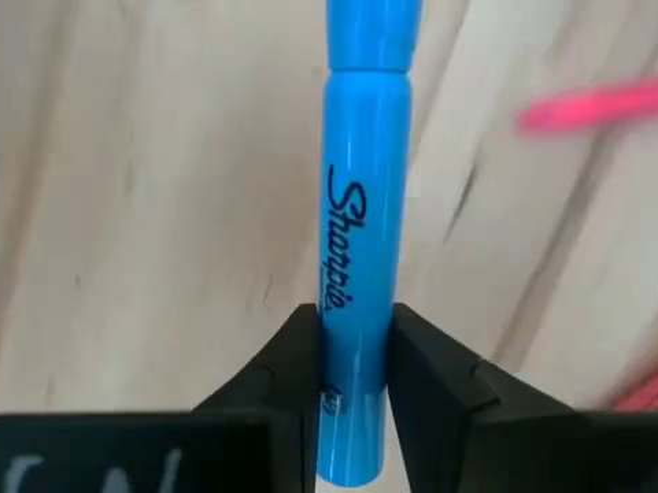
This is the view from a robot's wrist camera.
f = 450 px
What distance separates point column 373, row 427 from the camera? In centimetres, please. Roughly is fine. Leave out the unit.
9

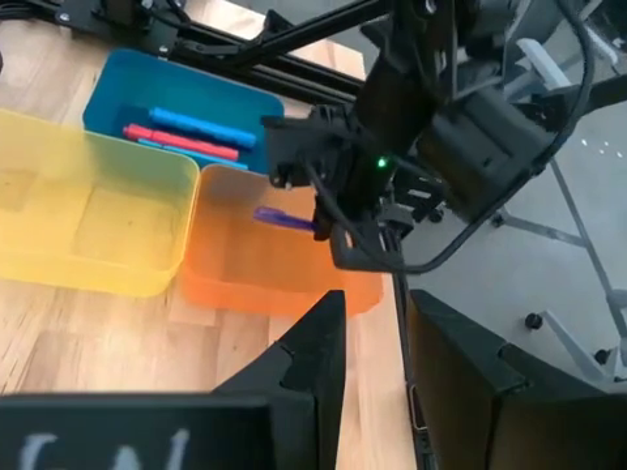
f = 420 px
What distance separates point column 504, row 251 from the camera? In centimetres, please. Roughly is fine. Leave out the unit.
195

